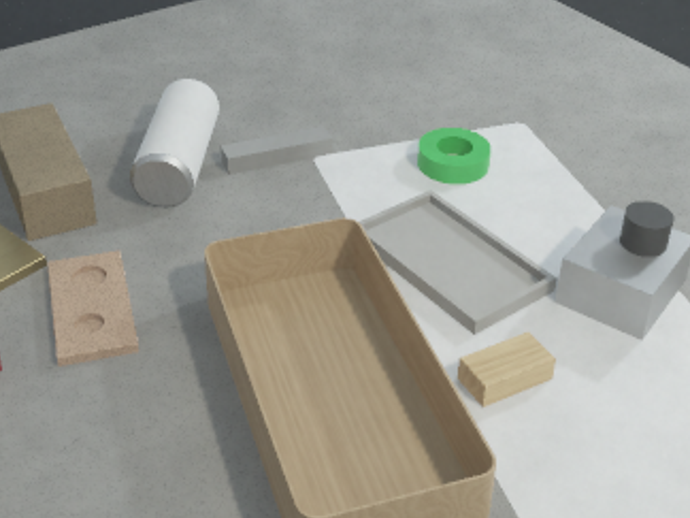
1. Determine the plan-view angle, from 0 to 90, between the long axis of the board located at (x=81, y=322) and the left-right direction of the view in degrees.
74°
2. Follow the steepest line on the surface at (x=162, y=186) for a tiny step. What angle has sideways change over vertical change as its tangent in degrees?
0°
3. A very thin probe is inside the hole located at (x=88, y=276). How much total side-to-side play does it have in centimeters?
2.6 centimeters
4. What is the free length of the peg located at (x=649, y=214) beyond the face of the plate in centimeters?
2.6 centimeters
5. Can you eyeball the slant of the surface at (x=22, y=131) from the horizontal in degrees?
0°
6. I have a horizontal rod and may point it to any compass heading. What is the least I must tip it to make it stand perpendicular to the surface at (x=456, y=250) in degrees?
90°
